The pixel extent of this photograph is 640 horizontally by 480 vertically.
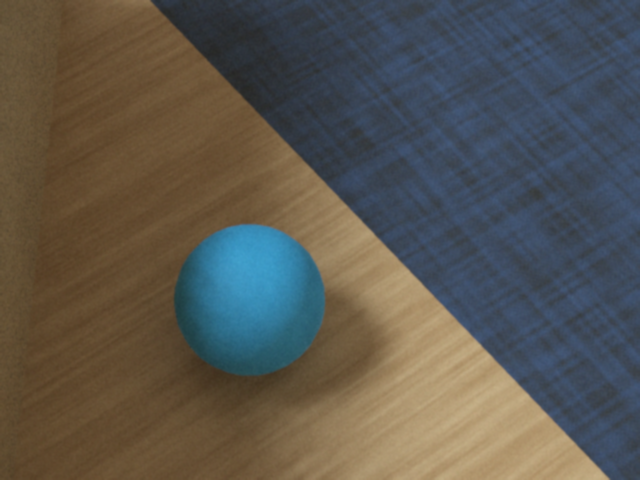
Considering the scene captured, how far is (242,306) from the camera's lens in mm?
558

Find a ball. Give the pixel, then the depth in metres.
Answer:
(249,300), 0.558 metres

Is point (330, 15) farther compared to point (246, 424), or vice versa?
point (330, 15)

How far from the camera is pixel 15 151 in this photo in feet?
1.91

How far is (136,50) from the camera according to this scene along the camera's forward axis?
694mm

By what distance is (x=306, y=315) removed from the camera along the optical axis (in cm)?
56.9

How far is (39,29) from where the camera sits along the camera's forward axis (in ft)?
2.11

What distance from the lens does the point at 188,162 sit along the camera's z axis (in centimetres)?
65.9

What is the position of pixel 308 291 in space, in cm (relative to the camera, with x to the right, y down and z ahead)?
(-0.4, 1.9, 56.9)

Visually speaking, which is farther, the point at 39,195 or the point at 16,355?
the point at 39,195

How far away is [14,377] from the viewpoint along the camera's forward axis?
578mm

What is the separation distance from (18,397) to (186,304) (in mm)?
76

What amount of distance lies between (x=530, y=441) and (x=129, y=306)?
0.17 metres

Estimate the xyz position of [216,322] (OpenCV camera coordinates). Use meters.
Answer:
(-0.037, 0.030, 0.561)

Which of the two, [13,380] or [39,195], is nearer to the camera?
[13,380]

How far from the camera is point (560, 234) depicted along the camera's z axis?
2.102 ft

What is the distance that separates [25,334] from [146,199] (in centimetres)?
8.1

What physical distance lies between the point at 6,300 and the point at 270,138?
153 millimetres
